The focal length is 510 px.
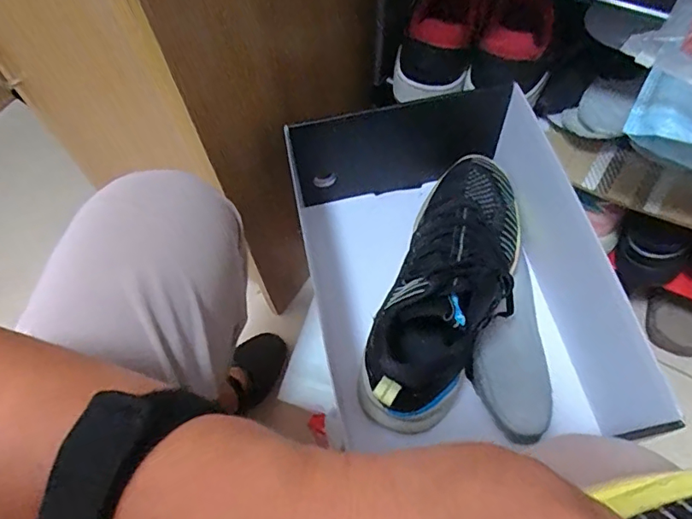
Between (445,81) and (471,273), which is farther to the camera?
(445,81)

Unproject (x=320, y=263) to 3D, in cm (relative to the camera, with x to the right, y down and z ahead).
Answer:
(-3.1, 0.5, 63.4)

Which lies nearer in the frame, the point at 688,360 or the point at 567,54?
the point at 567,54

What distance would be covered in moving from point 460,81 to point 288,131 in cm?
22.0

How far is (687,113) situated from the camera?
1.310ft

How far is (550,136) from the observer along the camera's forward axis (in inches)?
23.47

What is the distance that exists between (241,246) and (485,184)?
261 millimetres

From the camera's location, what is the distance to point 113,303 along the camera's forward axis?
32.0 cm

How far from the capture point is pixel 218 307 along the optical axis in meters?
0.362

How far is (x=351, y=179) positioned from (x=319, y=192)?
0.128 ft

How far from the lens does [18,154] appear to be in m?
1.098

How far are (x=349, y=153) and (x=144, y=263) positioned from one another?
0.948ft

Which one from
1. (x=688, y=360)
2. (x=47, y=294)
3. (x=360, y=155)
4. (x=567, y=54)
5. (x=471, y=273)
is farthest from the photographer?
(x=688, y=360)

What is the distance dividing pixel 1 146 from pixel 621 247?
1.179 metres

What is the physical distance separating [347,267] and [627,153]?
346 mm

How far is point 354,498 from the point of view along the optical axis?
0.136 m

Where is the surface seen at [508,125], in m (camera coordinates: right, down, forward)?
(0.171, -0.141, 0.536)

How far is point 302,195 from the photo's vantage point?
1.887ft

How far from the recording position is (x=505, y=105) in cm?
52.6

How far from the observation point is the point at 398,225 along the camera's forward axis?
0.620m

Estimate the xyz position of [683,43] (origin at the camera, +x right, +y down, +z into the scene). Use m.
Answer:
(0.238, -0.153, 0.361)

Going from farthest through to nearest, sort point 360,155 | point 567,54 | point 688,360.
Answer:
point 688,360, point 567,54, point 360,155

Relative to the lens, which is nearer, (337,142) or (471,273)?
(471,273)
